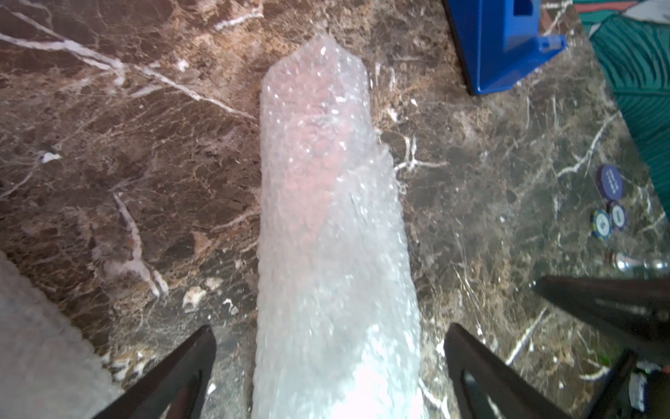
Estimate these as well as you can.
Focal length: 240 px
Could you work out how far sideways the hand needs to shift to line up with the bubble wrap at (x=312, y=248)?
Left 0.9 cm.
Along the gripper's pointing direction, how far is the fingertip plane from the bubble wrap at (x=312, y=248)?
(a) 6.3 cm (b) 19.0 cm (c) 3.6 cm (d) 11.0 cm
c
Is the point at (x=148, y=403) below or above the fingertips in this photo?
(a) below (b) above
a
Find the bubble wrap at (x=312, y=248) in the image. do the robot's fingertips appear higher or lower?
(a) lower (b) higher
a
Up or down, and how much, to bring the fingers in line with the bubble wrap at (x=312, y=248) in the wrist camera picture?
Up 1.4 cm.
